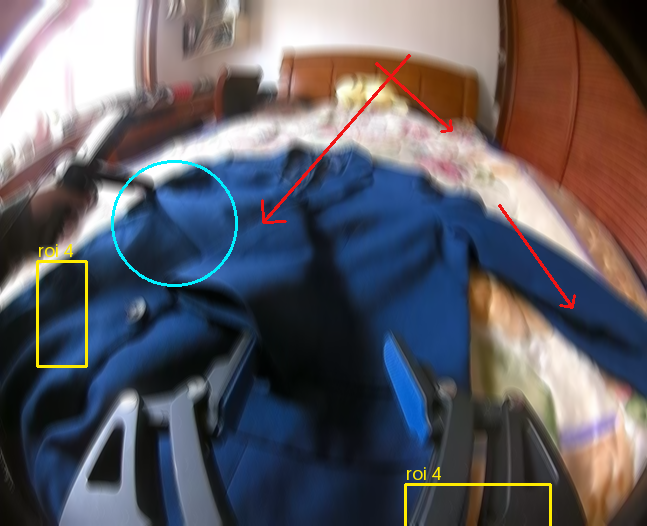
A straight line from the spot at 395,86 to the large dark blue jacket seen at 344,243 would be 170.5 cm long.
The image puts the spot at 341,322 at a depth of 16.9 cm.
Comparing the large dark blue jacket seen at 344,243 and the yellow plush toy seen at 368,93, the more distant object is the yellow plush toy.
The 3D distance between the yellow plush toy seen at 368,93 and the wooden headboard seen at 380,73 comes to 33.1 cm.
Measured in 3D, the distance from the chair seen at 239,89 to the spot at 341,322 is 155.2 cm.
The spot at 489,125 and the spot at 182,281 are 200.8 cm apart.
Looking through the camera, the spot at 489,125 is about 129.1 cm away.
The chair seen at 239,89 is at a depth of 112.0 cm.
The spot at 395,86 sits 131.7 cm from the camera.
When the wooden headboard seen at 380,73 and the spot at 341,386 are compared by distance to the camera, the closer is the spot at 341,386.
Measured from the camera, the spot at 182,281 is 13.6 cm away.
